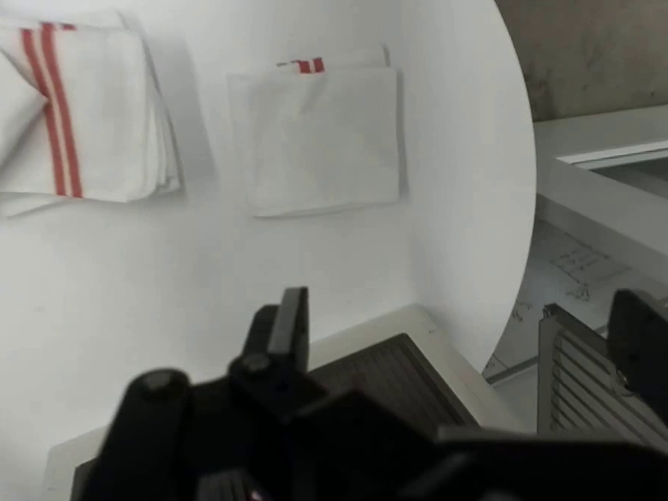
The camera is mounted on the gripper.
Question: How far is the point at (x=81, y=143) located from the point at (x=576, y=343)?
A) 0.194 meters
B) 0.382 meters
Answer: B) 0.382 meters

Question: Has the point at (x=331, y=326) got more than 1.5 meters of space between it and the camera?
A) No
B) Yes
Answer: A) No

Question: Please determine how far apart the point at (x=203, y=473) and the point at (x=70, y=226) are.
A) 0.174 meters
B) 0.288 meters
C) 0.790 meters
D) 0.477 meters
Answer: D) 0.477 meters

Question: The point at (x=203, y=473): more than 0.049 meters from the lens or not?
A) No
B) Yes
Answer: B) Yes

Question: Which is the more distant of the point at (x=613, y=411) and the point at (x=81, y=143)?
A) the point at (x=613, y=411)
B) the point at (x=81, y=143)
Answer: B) the point at (x=81, y=143)

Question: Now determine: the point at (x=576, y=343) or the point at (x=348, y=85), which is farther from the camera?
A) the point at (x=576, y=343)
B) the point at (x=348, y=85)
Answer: B) the point at (x=348, y=85)

